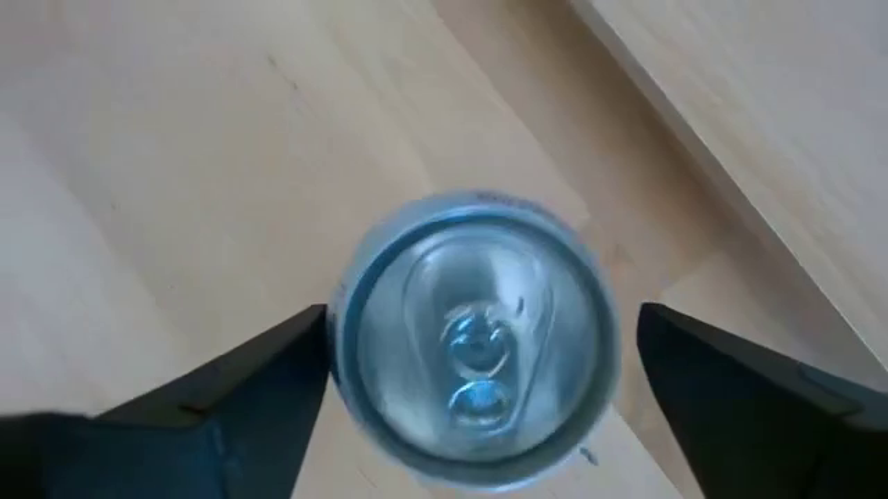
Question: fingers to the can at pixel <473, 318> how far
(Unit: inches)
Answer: Distance is 0.5 inches.

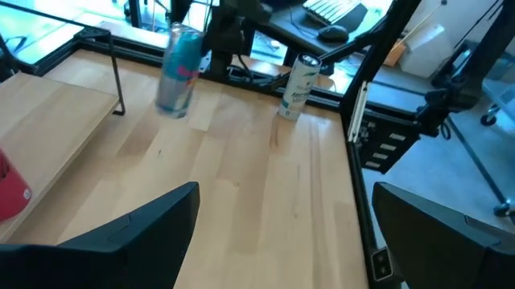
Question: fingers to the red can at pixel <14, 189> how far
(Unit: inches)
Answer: Distance is 14.4 inches.

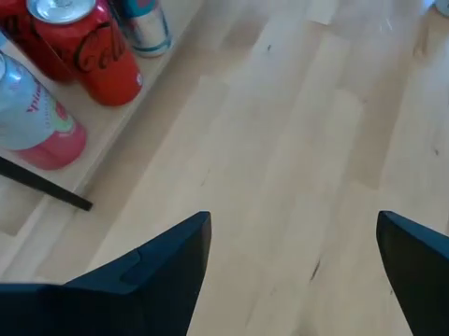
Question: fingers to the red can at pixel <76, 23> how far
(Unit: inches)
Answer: Distance is 10.4 inches.

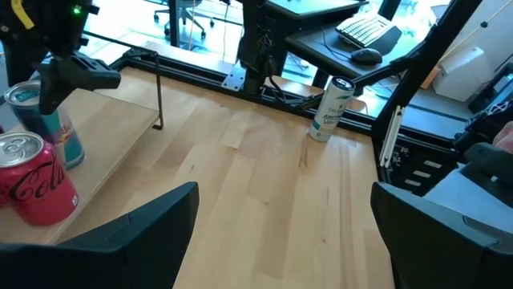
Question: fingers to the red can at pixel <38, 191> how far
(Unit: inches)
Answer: Distance is 12.9 inches.

